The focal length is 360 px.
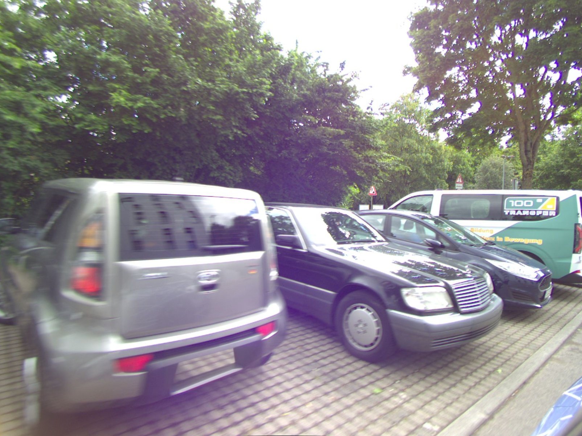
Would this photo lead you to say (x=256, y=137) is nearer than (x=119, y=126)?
No

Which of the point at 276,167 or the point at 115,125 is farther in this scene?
the point at 276,167

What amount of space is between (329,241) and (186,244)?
11.4 feet

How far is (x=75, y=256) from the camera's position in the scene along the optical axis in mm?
2011

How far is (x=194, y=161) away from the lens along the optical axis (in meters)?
10.2

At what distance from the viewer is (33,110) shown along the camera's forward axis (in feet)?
23.8

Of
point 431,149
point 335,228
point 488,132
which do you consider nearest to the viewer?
point 335,228

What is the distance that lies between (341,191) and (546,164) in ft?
63.9

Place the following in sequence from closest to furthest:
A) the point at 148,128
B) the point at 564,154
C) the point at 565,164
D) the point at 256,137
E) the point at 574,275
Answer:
the point at 574,275 → the point at 148,128 → the point at 256,137 → the point at 564,154 → the point at 565,164

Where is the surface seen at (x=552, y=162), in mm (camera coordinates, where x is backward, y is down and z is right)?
(-27834, -4106, 19969)

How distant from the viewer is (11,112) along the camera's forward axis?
24.8ft

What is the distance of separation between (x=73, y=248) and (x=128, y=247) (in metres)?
0.39

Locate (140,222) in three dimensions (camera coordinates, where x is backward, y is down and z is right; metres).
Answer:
(-2.16, 0.03, -0.91)

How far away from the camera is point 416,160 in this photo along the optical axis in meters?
43.1

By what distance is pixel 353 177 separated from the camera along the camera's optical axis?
45.9ft

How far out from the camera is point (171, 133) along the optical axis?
31.5 feet

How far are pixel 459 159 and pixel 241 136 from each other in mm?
48525

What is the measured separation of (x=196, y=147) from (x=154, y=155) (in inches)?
48.2

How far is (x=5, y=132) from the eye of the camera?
7.36 m

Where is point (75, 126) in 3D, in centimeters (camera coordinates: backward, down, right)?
(-788, -193, -476)

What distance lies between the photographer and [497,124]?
1331 centimetres

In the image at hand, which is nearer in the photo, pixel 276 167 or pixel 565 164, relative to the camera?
pixel 276 167

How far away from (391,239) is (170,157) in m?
7.34
